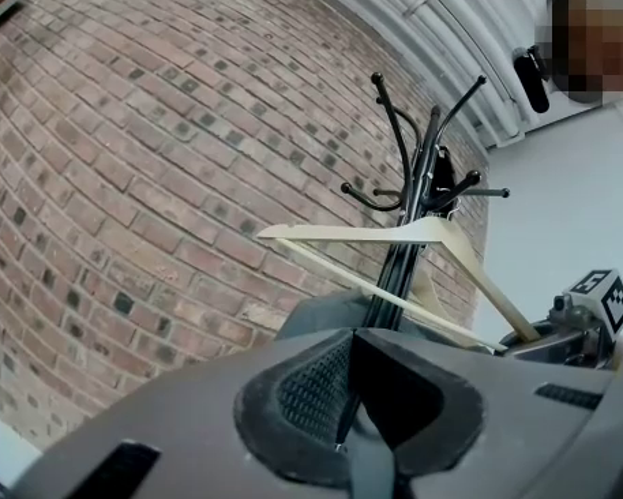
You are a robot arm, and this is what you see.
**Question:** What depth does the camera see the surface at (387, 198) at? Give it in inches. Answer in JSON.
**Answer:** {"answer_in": 26.1}

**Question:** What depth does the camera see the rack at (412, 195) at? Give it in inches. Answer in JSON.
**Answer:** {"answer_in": 12.7}

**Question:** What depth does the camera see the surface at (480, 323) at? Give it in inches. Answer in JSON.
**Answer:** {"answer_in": 33.5}

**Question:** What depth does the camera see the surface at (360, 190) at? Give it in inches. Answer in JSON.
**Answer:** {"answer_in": 24.8}

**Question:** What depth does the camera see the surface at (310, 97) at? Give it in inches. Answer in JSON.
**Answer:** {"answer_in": 22.7}

